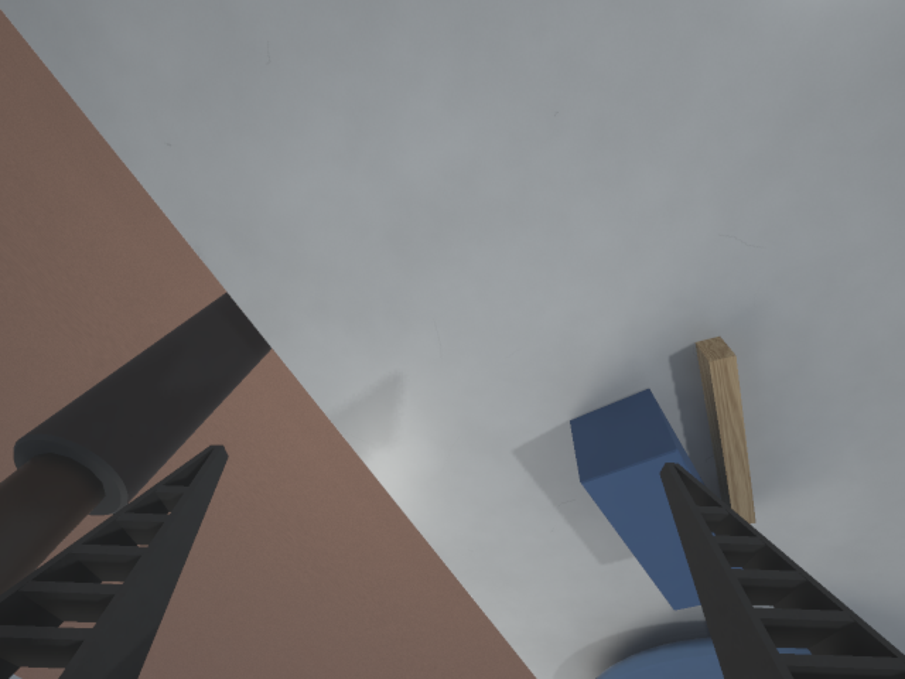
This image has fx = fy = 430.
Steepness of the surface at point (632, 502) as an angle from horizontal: 0°
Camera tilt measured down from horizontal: 59°
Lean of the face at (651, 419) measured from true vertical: 0°
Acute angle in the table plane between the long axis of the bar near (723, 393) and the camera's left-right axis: 68°
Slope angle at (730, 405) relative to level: 0°
